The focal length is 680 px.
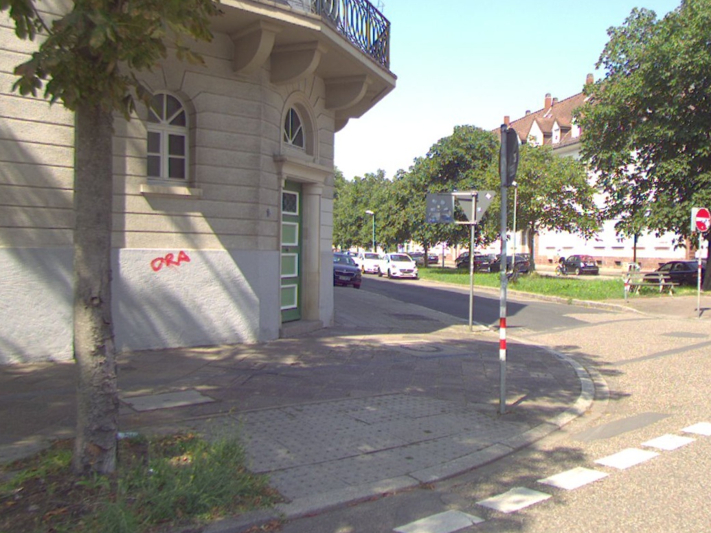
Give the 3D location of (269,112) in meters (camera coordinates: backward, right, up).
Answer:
(-10.21, -1.29, 2.23)

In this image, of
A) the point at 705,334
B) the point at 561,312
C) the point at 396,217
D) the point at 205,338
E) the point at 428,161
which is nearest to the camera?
the point at 205,338

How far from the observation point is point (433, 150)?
43.3 meters

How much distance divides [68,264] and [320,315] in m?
4.84

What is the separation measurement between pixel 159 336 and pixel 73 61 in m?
5.68

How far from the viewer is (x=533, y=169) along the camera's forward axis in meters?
32.5

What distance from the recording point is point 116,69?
4.27 metres

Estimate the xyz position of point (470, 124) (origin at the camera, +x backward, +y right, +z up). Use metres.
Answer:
(-43.47, 7.39, 8.74)

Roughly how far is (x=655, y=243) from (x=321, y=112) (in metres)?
41.7

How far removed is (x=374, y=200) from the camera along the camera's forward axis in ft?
197

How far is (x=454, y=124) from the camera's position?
137 feet

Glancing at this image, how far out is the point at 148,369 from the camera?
25.9 feet

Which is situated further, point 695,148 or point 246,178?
point 695,148

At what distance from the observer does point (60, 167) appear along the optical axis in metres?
8.04

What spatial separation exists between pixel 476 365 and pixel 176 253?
431 cm

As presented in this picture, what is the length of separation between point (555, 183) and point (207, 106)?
26.4m

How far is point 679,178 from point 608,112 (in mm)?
3680

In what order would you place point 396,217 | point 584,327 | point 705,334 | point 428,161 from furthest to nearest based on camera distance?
point 396,217, point 428,161, point 584,327, point 705,334

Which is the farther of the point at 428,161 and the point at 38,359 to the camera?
the point at 428,161

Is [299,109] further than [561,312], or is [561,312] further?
[561,312]

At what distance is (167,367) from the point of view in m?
7.88

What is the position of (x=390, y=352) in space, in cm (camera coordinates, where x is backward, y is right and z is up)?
(-985, 51, -120)

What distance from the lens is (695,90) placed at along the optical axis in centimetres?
2354
